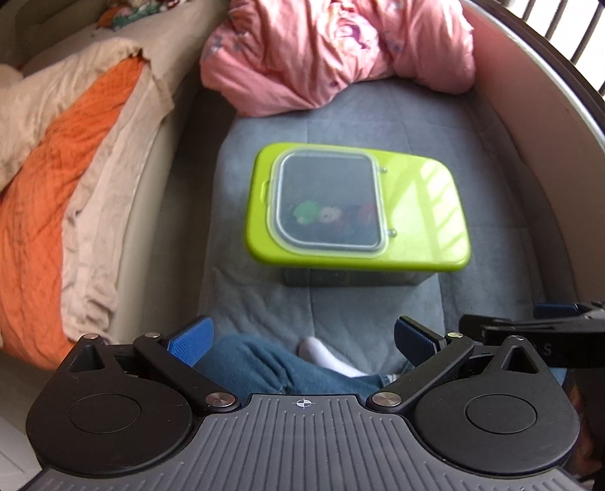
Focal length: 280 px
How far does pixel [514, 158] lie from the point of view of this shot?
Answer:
604 millimeters
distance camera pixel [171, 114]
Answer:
915 millimeters
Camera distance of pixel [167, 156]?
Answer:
944 millimeters
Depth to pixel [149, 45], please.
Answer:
701 millimeters
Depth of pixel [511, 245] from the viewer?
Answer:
554 millimeters
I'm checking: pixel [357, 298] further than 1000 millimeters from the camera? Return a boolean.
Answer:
False
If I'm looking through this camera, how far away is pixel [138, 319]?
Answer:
734 millimeters
